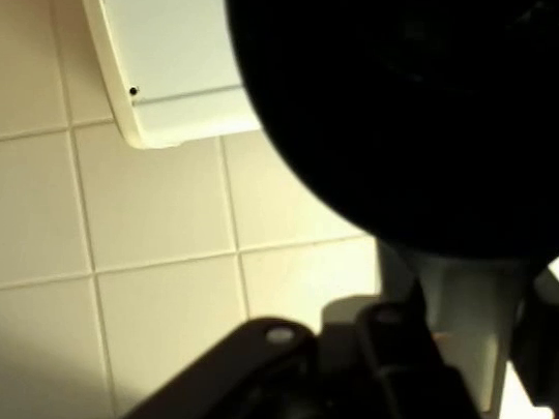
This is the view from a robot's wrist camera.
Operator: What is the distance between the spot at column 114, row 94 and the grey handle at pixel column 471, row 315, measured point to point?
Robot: 37.8 cm or so.
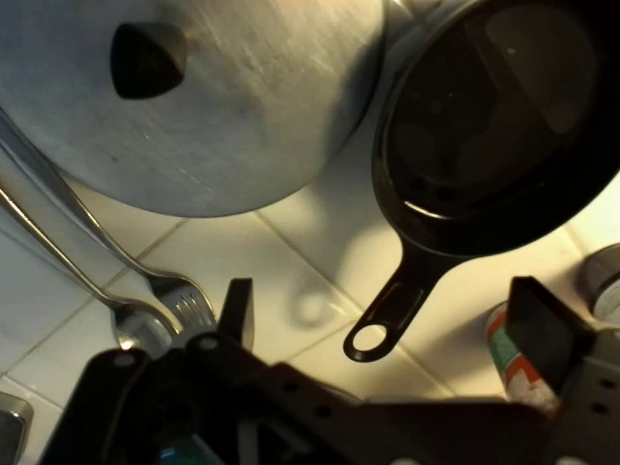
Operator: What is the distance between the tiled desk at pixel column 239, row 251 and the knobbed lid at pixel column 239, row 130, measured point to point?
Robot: 8.6 cm or so.
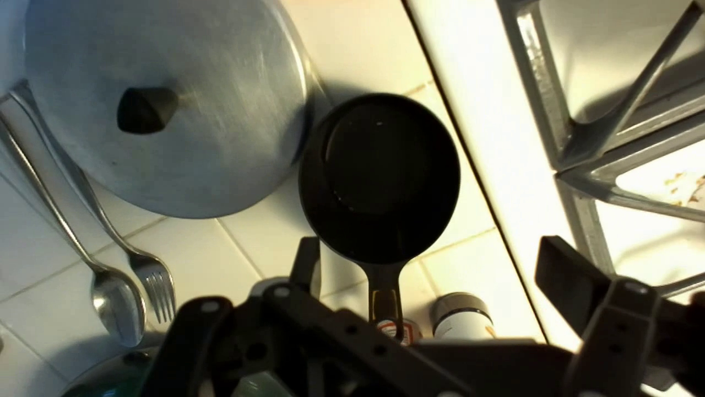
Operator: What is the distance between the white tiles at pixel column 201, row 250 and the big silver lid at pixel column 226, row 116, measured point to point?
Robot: 12.1 cm or so.
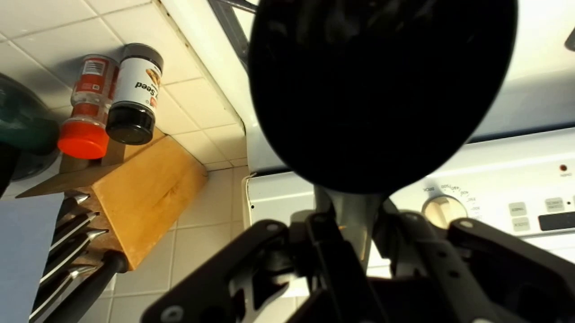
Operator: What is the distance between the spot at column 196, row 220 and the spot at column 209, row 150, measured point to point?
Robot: 13.8 cm or so.
